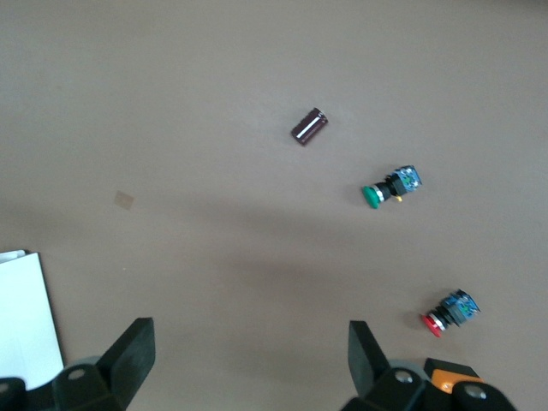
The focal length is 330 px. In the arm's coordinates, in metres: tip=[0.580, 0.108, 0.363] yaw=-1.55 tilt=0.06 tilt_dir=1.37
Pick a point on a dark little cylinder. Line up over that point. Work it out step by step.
Dark little cylinder: at (312, 123)
Where the gripper would land: (281, 220)
Gap right in the image ≈ 0.048 m
Gap up in the image ≈ 0.147 m
Image right, in the arm's axes = (cos(yaw), sin(yaw)) = (cos(-1.55), sin(-1.55)) = (0.021, -1.000)
Image up, in the arm's axes = (-sin(yaw), cos(yaw)) = (1.000, 0.021)
Move = gap right × image right + gap up × image up = 0.048 × (0.021, -1.000) + 0.147 × (1.000, 0.021) = (0.148, -0.045) m
Goal = tip + move = (0.580, 0.108) + (0.148, -0.045) = (0.728, 0.063) m
Length of the move = √(0.148² + (-0.045)²) = 0.155 m
Already lined up (within 0.02 m)? 0.155 ≥ 0.02, so no
